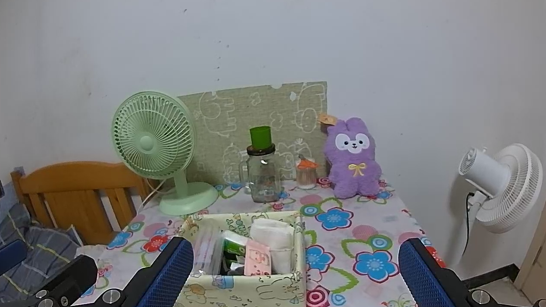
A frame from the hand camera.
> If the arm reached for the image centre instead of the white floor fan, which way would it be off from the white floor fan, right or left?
Left.
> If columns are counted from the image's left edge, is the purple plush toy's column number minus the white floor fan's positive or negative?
Negative.
